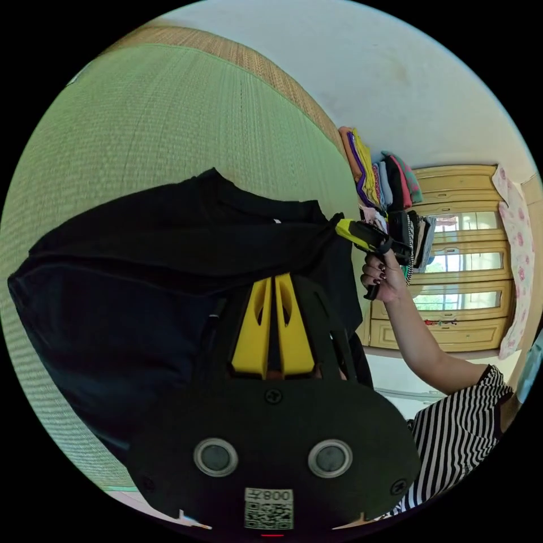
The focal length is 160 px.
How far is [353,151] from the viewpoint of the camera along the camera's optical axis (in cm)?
96.3

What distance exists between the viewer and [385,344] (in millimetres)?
2104

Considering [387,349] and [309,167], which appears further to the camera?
[387,349]

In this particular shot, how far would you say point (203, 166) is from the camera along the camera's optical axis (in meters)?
0.221

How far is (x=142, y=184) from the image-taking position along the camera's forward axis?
0.154m

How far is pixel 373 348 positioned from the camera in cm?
226.4

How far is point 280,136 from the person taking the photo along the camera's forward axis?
379mm

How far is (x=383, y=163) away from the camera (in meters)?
1.272

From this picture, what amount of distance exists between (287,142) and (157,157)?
406mm

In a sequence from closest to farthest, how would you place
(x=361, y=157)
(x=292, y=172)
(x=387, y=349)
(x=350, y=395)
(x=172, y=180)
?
1. (x=350, y=395)
2. (x=172, y=180)
3. (x=292, y=172)
4. (x=361, y=157)
5. (x=387, y=349)

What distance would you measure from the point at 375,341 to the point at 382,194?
2237 mm

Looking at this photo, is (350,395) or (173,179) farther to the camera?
(173,179)

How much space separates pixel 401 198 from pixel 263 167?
70.14 inches

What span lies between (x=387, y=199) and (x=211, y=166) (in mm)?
1824

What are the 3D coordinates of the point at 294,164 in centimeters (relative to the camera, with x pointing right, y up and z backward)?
(6.5, 34.1, -42.2)

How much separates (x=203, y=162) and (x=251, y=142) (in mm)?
160

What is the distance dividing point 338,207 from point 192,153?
2.120 ft

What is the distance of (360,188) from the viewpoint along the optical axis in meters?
1.025

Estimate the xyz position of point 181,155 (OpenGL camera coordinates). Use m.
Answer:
(-0.152, 0.198, -0.191)

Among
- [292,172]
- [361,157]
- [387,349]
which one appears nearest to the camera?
[292,172]

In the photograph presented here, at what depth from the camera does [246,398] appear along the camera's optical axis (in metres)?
0.047

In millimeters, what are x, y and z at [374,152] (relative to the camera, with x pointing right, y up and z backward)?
(1126, 1362, -1229)

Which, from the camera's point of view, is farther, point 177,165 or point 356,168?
point 356,168
